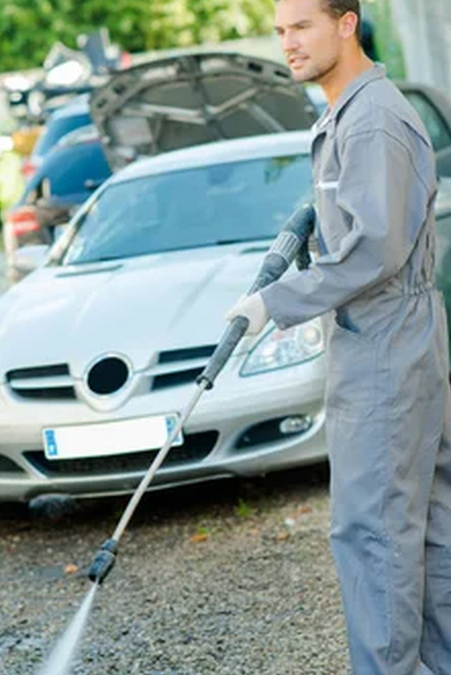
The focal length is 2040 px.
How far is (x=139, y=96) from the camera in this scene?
1297cm

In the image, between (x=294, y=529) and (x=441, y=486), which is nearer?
(x=441, y=486)

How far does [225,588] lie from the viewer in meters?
7.27

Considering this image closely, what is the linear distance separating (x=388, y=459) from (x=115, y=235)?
480 centimetres

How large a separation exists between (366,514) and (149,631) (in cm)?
197

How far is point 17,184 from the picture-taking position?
32.8 m

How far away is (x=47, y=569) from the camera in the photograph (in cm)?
807

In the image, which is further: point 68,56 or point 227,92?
point 68,56

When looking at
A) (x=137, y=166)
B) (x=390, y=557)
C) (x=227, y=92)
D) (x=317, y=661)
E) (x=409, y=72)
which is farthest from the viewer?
(x=409, y=72)

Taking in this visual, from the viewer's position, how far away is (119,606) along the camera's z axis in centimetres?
723

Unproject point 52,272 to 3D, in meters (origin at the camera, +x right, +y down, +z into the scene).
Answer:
(-0.81, -0.30, 9.51)

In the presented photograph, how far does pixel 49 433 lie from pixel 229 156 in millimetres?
2220

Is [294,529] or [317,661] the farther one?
[294,529]

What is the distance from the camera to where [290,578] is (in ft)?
23.8

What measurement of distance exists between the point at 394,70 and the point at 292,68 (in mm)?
22007

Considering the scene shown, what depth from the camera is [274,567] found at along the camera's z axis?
7.44 m

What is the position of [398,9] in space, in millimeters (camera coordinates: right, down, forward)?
(2073, -3926, 24409)

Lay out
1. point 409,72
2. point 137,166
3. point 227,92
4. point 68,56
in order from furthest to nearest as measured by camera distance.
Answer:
1. point 68,56
2. point 409,72
3. point 227,92
4. point 137,166

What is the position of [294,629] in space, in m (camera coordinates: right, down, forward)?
(0.22, 0.94, 6.59)

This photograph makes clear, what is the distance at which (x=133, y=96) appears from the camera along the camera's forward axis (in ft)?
42.4

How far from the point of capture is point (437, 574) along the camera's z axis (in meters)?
5.29

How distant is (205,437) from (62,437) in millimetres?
567

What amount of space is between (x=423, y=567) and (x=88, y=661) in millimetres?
1774
